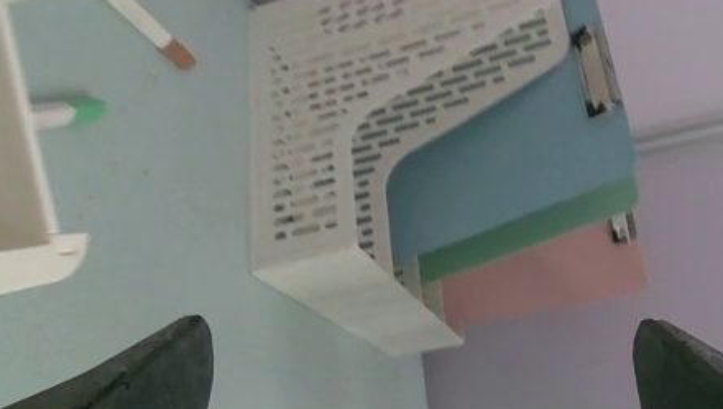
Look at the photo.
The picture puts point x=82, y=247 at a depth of 27.8 centimeters.
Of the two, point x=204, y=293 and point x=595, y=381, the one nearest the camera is point x=204, y=293.
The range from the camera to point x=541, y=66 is 61.7 centimeters.
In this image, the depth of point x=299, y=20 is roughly 64.8 centimeters.
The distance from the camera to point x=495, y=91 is 62.5 centimeters.
